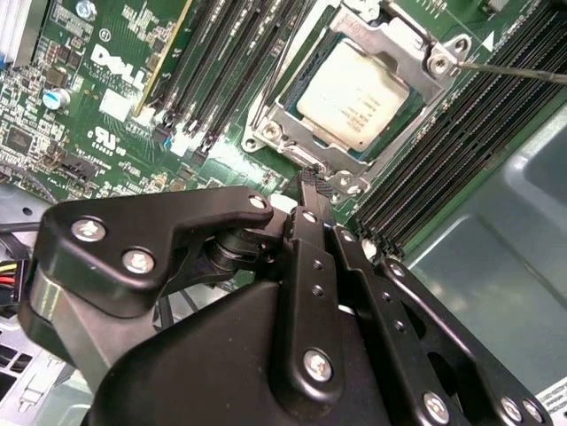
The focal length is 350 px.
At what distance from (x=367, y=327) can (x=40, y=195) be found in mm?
198

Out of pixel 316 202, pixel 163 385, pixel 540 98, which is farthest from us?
pixel 540 98

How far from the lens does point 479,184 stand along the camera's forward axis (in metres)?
0.194

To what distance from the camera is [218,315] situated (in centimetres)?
7.3

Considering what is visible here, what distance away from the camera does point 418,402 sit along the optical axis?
0.065 metres

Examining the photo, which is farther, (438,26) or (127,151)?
(127,151)

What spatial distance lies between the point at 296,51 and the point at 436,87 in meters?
0.067

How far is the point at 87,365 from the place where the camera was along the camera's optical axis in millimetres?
64

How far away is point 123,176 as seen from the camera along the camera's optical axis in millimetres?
193

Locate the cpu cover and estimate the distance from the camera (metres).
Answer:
(404, 40), 0.155 metres

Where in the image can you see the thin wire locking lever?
(516, 72)

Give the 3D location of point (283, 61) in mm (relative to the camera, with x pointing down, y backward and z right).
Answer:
(-69, -163, 0)

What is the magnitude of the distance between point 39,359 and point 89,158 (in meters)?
0.117

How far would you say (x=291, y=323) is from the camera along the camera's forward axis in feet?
0.235

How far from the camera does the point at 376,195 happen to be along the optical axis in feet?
0.640

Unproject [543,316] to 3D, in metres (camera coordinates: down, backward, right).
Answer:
(0.041, -0.135, 0.102)

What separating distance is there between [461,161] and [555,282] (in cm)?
7.4

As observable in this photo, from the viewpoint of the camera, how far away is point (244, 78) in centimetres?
16.6

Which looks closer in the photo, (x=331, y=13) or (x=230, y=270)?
(x=230, y=270)
